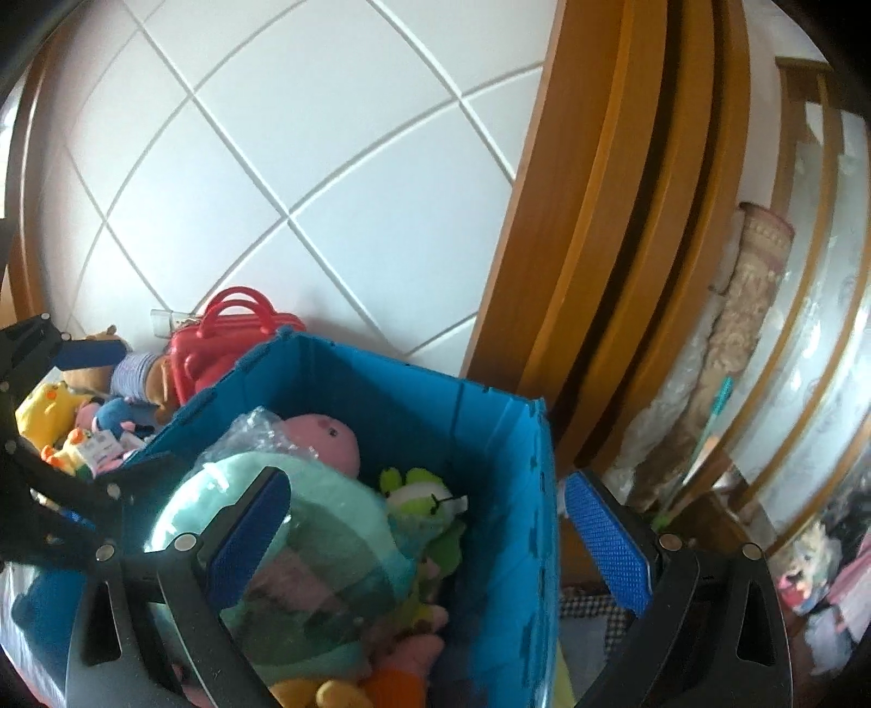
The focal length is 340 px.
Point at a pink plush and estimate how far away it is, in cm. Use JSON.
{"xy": [327, 435], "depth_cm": 46.4}
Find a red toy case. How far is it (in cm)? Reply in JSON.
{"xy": [228, 338], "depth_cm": 55.3}
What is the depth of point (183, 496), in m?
0.21
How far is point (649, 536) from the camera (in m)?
0.07
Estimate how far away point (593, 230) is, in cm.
49.6
